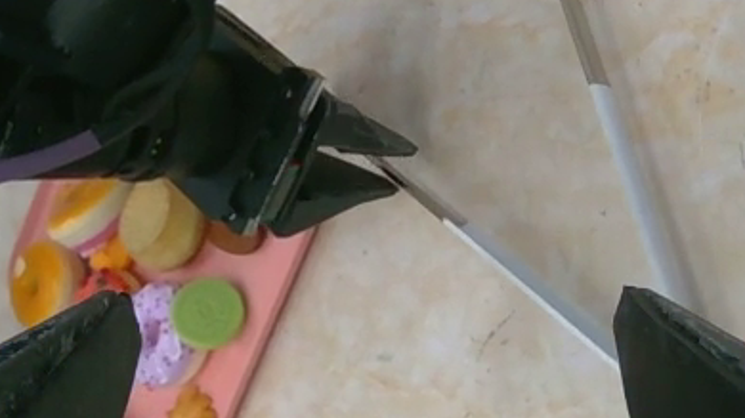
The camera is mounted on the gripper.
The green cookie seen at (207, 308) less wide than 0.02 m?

no

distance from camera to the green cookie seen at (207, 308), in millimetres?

approx. 503 mm

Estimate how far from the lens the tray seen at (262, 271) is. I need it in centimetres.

approx. 50.9 cm

